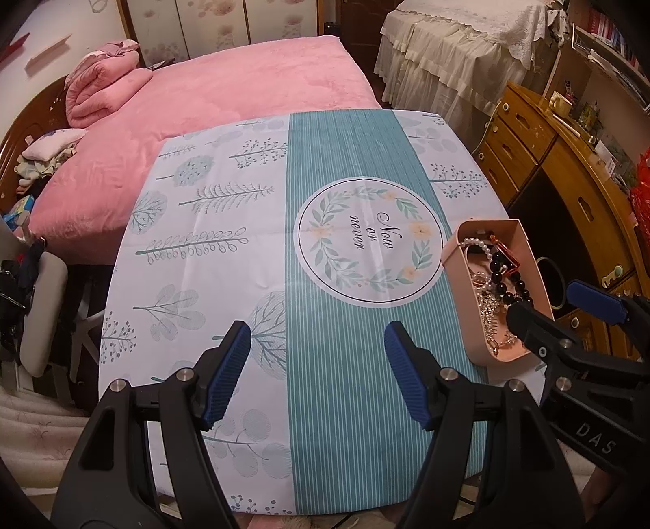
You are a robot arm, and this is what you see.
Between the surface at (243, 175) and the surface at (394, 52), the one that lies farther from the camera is the surface at (394, 52).
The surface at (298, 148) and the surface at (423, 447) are 48cm apart.
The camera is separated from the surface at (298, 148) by 42cm.
